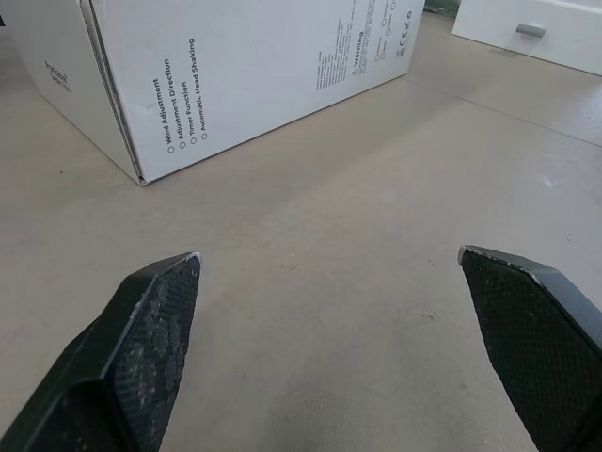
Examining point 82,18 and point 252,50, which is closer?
point 82,18

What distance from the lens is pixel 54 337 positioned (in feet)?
0.406

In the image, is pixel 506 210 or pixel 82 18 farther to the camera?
pixel 506 210

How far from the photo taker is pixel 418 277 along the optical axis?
0.150m

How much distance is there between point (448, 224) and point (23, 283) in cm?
18.0

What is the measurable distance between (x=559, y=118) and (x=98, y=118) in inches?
11.77

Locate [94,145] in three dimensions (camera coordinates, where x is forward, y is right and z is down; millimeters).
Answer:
(206, -117, -47)

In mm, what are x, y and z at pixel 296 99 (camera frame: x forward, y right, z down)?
(231, -3, -81)

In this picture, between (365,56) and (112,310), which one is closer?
(112,310)

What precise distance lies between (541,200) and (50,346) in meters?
0.227

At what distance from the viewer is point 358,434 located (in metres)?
0.107

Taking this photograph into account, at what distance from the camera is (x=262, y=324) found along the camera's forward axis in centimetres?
13.2

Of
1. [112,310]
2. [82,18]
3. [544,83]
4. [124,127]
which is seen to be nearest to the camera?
[112,310]

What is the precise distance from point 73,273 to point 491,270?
146mm

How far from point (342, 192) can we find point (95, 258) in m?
0.116

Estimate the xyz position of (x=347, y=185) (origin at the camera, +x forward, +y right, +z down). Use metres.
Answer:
(0.192, 0.024, -0.023)

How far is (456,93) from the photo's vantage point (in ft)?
0.922

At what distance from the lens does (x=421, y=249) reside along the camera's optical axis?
0.162m

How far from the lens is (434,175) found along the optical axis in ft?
0.662

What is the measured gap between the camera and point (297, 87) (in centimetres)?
22.6

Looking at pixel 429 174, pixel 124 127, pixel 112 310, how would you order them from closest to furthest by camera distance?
pixel 112 310
pixel 124 127
pixel 429 174

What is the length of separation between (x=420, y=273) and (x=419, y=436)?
64 millimetres

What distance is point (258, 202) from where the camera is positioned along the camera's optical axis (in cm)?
17.8
